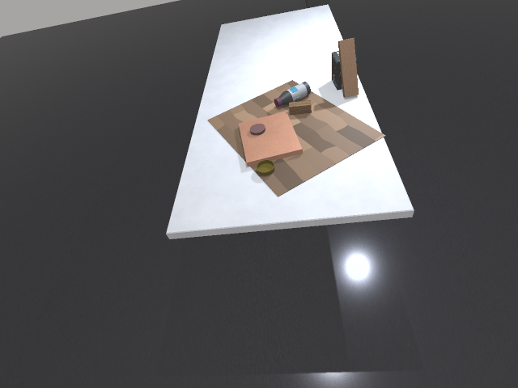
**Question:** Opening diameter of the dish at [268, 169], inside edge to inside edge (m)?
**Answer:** about 0.049 m

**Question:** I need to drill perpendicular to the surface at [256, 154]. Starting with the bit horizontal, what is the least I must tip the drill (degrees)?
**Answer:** about 90°

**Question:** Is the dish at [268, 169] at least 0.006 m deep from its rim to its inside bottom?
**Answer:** yes

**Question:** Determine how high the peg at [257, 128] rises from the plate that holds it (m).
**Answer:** about 0.010 m

